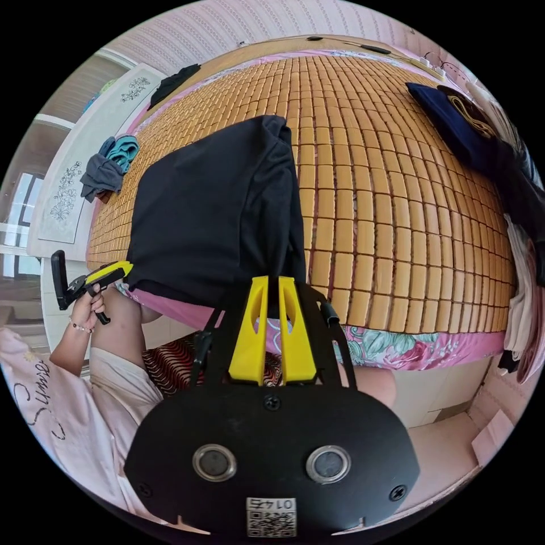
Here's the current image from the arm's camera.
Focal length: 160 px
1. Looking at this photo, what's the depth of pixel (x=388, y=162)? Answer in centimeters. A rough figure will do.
Pixel (x=388, y=162) sits about 13 cm away.
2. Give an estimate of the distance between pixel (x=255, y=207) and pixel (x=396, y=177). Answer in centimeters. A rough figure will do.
I'd say 17 cm.
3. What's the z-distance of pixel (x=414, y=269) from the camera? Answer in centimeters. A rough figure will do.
Approximately 13 cm.
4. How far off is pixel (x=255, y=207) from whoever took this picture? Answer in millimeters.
Depth: 163 mm.
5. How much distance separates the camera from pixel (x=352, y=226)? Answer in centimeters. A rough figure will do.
Around 15 cm.
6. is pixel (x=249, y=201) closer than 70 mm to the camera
No
